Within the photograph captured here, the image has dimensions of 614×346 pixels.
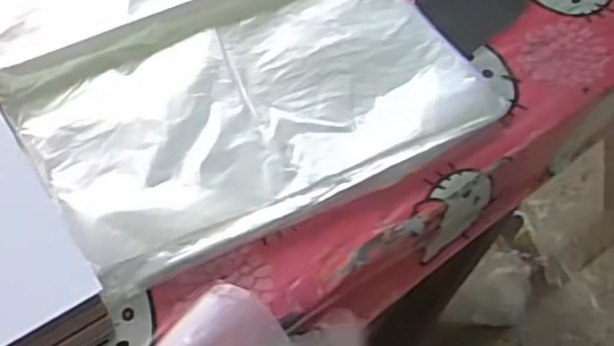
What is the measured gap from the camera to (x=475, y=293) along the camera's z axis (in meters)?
1.09

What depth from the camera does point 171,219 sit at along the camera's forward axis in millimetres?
486

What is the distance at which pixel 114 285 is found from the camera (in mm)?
463

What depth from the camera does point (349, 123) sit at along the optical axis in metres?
0.54

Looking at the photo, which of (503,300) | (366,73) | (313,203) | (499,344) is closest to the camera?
(313,203)

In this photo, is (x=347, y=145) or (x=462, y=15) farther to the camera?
(x=462, y=15)

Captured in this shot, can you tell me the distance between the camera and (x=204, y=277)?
1.543 ft

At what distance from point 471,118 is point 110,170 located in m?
0.26

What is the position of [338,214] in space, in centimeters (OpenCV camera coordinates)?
(2.0, 2.8, 50.1)

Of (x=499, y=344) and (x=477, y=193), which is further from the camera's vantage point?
(x=499, y=344)

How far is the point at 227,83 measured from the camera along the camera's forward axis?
1.838 feet

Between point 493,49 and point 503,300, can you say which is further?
point 503,300

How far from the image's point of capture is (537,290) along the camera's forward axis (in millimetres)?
1049

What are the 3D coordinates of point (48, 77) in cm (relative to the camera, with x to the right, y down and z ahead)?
(-20.2, -7.5, 56.2)

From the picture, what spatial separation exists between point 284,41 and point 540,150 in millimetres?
209

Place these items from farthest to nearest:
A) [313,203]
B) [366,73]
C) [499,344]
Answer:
[499,344] → [366,73] → [313,203]

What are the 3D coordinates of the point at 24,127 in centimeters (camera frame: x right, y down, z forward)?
(-21.2, -3.4, 53.9)

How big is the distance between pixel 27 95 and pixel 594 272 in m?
1.20

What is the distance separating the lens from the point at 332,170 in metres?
0.52

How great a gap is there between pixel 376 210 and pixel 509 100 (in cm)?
14.2

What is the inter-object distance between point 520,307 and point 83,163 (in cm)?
74.2

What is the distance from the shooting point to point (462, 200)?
1.693ft
